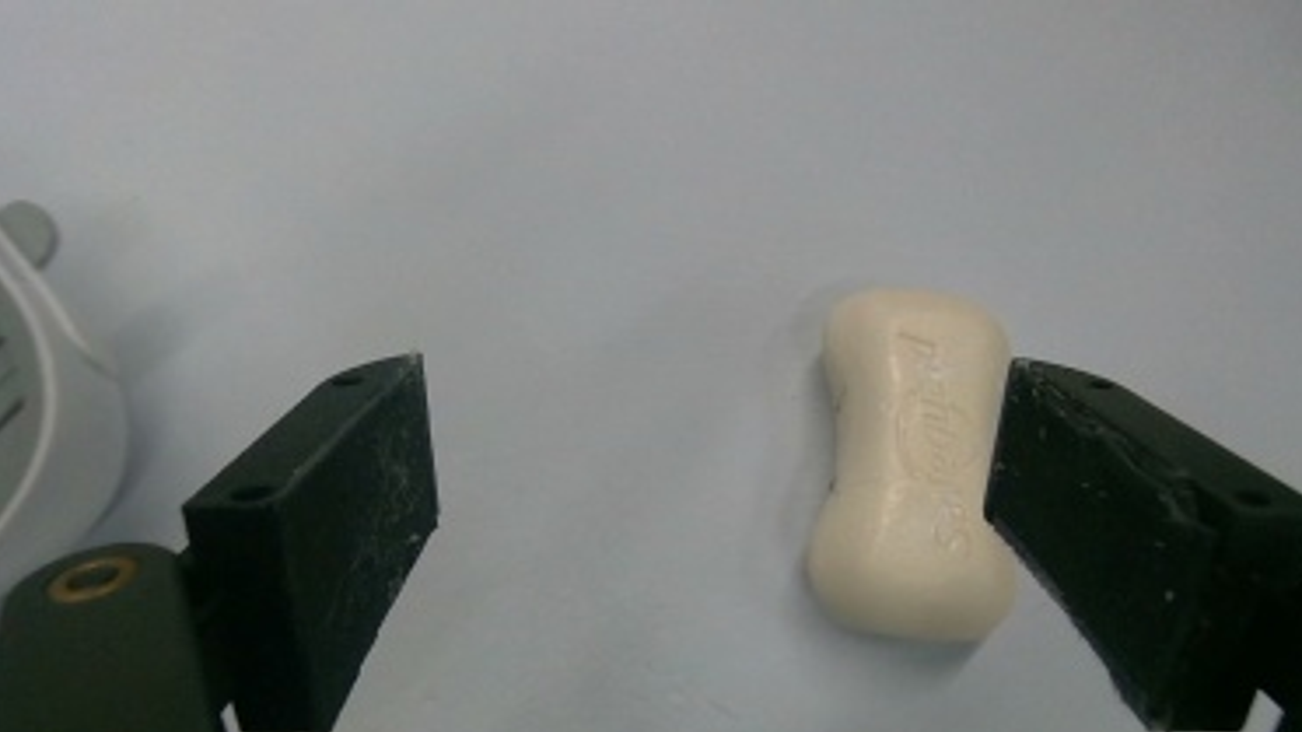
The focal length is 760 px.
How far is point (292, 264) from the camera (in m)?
0.232
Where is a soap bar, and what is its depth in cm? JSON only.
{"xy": [908, 555], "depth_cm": 18.1}
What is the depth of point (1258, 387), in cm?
23.3
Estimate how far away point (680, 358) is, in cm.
22.8
